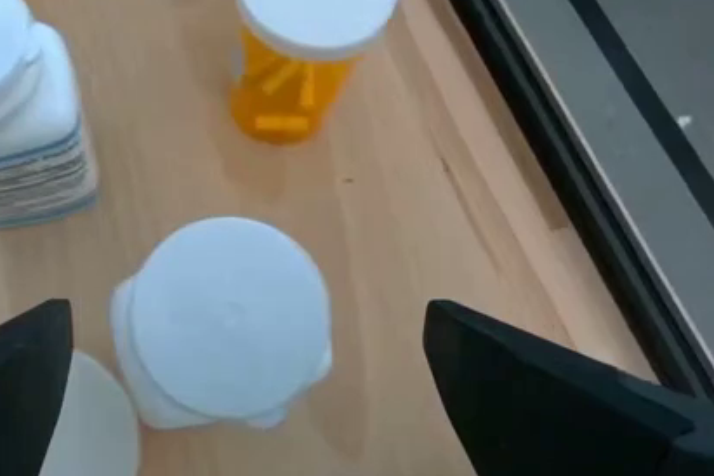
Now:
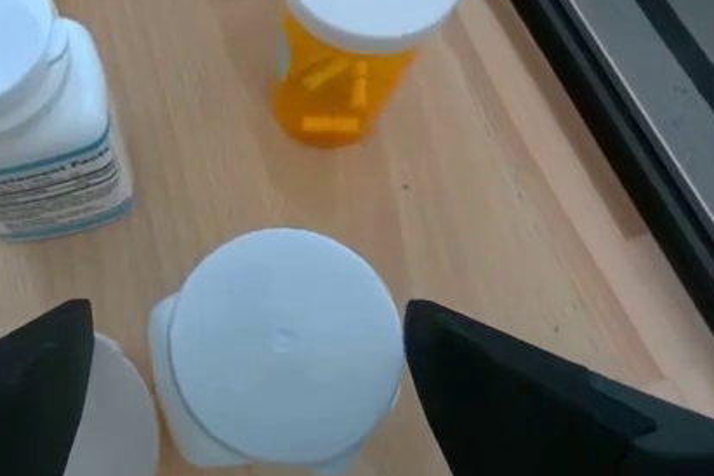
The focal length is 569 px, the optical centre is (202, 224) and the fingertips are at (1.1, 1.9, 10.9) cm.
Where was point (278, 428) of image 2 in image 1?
[224, 388]
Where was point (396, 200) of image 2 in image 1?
[340, 193]
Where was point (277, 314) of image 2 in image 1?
[225, 293]
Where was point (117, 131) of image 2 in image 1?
[84, 126]
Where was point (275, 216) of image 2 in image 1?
[227, 205]
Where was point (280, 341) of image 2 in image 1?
[226, 315]
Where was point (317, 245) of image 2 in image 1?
[259, 235]
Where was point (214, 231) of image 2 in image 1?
[172, 219]
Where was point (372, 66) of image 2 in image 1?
[318, 71]
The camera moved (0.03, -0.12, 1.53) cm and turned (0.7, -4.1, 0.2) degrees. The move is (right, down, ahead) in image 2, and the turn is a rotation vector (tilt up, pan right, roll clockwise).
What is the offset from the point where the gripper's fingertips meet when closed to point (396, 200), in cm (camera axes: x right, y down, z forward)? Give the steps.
Same point in image 1: (340, 193)
Lens distortion: small, but the shift is too small to rely on once the turn is undone
Depth by eye ~ 19.0 cm
Right of the camera = (x - centre x) * depth / focal length = (396 - 202) * 19.0 / 569 = 6.5 cm
Down from the camera = (y - centre y) * depth / focal length = (200 - 224) * 19.0 / 569 = -0.8 cm
Offset = (right, down, depth) - fingertips = (6.5, -0.8, 19.0) - (1.1, 1.9, 10.9) = (5.4, -2.7, 8.1) cm
Would closing now pinch that exact spot? no
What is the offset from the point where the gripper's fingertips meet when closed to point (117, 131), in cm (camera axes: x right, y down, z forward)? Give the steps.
Same point in image 1: (84, 126)
Lens distortion: small
Corrected for the turn = (84, 126) rotated by (-0.7, 4.1, -0.2) degrees = (126, 135)
Shift in x = 126 - 117 = 9 px, too small to triangulate
Depth by eye ~ 15.5 cm
Right of the camera = (x - centre x) * depth / focal length = (117 - 202) * 15.5 / 569 = -2.3 cm
Down from the camera = (y - centre y) * depth / focal length = (131 - 224) * 15.5 / 569 = -2.5 cm
Offset = (right, down, depth) - fingertips = (-2.3, -2.5, 15.5) - (1.1, 1.9, 10.9) = (-3.4, -4.4, 4.6) cm
Would closing now pinch that exact spot? no
